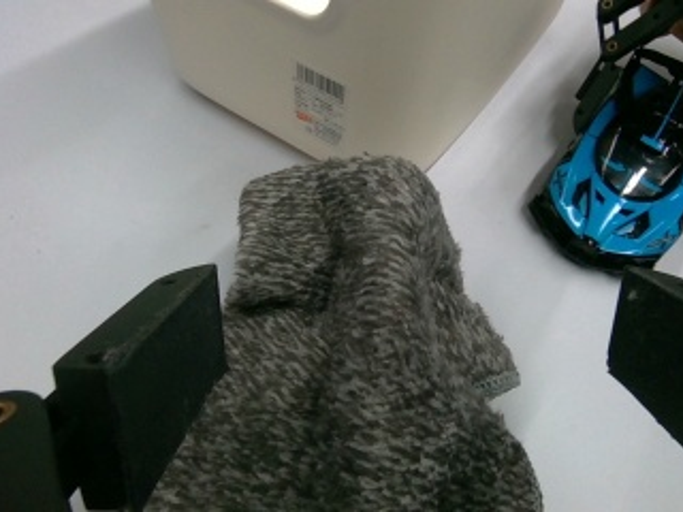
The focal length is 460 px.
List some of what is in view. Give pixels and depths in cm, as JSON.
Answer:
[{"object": "car", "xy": [628, 178], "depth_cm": 21.8}, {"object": "crumpled grey knit cloth", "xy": [351, 321], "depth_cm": 12.0}, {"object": "empty white bin", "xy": [393, 73], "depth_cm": 17.2}]

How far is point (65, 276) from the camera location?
211 mm

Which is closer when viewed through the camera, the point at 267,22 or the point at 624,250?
the point at 267,22

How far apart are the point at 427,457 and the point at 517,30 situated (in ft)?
0.779

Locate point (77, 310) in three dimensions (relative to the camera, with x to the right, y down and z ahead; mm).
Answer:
(-110, 23, 202)

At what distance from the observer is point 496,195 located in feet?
0.816

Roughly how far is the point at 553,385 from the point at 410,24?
0.154m

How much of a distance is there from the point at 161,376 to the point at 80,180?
20.3 cm

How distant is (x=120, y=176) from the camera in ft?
0.797

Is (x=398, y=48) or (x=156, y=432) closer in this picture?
(x=156, y=432)

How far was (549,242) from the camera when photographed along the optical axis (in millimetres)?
233

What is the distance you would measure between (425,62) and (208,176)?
0.130 meters

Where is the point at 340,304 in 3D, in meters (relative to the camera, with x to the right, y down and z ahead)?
(0.000, 0.014, 0.139)

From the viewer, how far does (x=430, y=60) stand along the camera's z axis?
0.169 metres

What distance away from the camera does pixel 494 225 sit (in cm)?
23.7

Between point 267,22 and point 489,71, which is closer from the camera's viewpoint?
point 267,22

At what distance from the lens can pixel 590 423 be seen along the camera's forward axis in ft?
0.600

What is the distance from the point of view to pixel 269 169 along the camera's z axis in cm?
25.0
